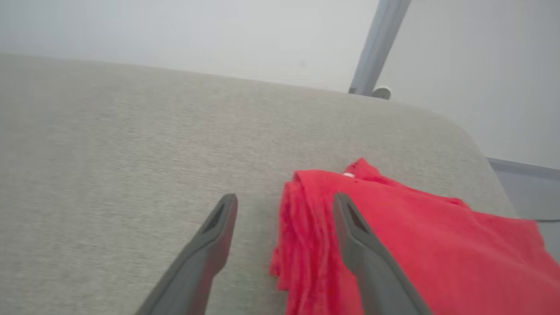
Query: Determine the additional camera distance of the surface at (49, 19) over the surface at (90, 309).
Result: 10.6 inches
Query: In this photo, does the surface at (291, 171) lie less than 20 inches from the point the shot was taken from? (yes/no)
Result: yes
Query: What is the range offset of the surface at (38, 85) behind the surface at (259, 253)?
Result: 4.2 inches
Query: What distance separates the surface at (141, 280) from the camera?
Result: 6.0 inches
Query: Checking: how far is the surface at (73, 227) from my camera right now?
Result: 6.7 inches
